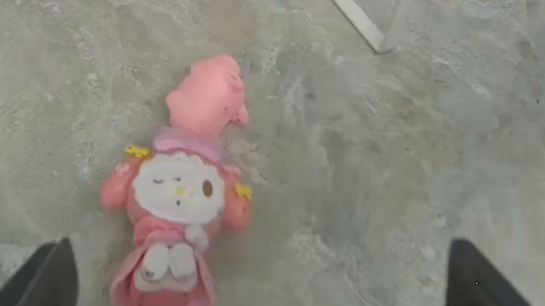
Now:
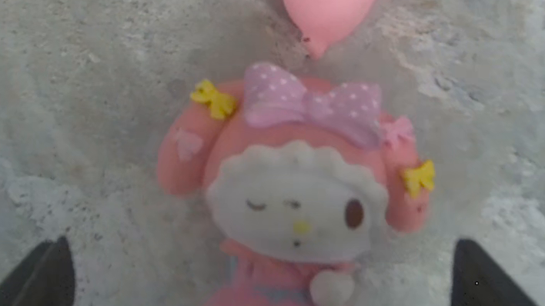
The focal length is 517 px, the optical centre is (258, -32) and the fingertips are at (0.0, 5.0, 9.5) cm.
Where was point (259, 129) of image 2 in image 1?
[161, 150]
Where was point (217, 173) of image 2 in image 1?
[137, 174]
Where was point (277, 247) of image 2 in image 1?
[167, 208]
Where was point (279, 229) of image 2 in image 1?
[169, 193]
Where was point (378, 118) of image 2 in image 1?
[222, 155]
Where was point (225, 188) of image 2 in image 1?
[141, 176]
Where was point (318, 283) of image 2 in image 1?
[188, 232]
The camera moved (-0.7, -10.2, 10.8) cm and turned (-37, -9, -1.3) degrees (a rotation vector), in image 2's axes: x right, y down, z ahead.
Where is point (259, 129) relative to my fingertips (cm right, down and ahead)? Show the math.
Same point in image 1: (161, 150)
Lens distortion: small
Corrected for the turn = (161, 150) rotated by (37, 9, 1.3) degrees = (247, -198)
Shift in y = -198 - 129 = -327 px
Pixels from centre = -198 - (-32) = -166 px
Depth = (focal length * move down - pixels from centre * move ahead) / shift = (517 * (-10.2) - (-166) * 10.8) / (-327) = (-5273.4 - (-1792.8)) / (-327) = -3480.6 / (-327) = 10.6 cm
Right of the camera ≈ 0.0 cm
Down from the camera ≈ 3.1 cm
Offset = (right, down, depth) - fingertips = (0.0, 3.1, 10.6) - (0.0, 5.0, 9.5) = (0.0, -1.9, 1.1) cm
Between the fingers? no
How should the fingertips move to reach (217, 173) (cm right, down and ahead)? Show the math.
Same point in image 1: (137, 174)
Lens distortion: small
Corrected for the turn = (137, 174) rotated by (37, 9, 1.3) degrees = (225, -176)
Shift in y = -176 - 173 = -349 px
Pixels from centre = -176 - (-32) = -144 px
Depth = (focal length * move down - pixels from centre * move ahead) / shift = (517 * (-10.2) - (-144) * 10.8) / (-349) = (-5273.4 - (-1555.2)) / (-349) = -3718.2 / (-349) = 10.7 cm
Right of the camera ≈ -0.8 cm
Down from the camera ≈ 3.9 cm
Offset = (right, down, depth) - fingertips = (-0.8, 3.9, 10.7) - (0.0, 5.0, 9.5) = (-0.8, -1.1, 1.2) cm
Between the fingers? maybe
